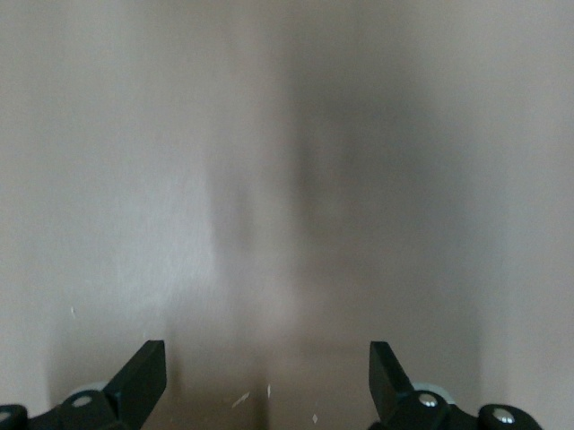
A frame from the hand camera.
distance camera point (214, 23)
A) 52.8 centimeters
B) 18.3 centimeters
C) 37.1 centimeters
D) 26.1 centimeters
D) 26.1 centimeters
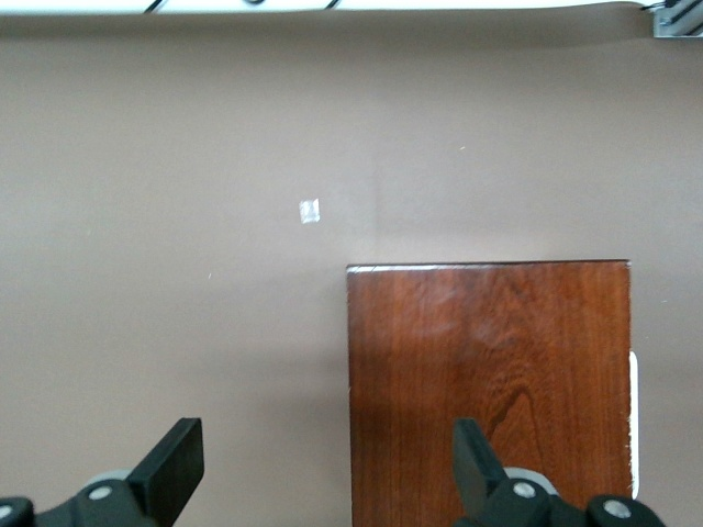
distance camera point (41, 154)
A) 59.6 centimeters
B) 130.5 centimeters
A) 59.6 centimeters
